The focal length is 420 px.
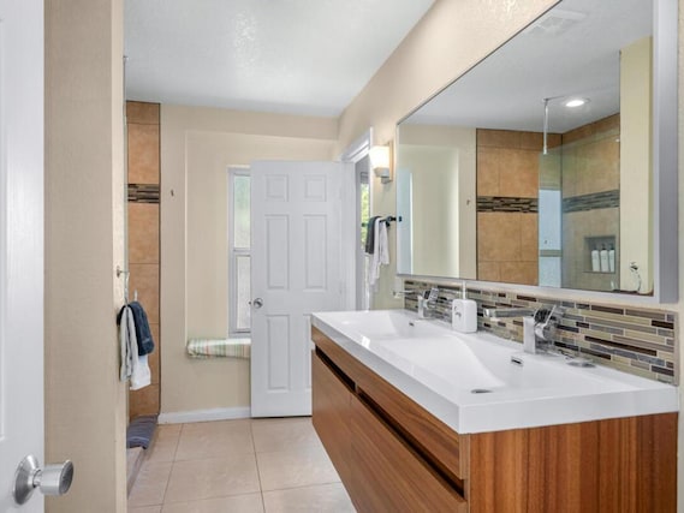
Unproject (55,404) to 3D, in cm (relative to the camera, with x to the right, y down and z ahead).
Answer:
(-107, 55, 156)

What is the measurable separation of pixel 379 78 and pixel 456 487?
2.51 m

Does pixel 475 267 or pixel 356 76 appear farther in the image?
pixel 356 76

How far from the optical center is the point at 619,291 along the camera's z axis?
1.13 meters

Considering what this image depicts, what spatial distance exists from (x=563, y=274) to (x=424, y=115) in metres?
1.17

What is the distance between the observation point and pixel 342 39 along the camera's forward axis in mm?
2403

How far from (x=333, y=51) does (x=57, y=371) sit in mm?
2185

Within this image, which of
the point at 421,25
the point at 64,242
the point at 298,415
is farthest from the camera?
the point at 298,415

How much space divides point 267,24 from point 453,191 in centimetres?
135

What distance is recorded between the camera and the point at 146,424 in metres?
3.11

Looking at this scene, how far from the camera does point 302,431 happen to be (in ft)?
10.4

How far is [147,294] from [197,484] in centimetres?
152

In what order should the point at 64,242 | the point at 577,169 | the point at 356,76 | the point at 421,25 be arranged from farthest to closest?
the point at 356,76 → the point at 421,25 → the point at 64,242 → the point at 577,169

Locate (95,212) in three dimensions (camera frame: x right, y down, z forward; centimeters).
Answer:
(-94, -17, 160)

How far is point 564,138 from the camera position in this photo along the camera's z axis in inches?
52.7

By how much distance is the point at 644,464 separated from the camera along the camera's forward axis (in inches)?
38.3

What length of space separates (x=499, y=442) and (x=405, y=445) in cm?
33

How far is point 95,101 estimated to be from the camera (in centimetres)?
159

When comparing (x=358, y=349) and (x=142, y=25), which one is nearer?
(x=358, y=349)

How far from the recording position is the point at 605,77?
119 cm

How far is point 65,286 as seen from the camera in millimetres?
1572

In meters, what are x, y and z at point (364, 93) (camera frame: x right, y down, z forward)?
(0.16, -1.18, 3.07)
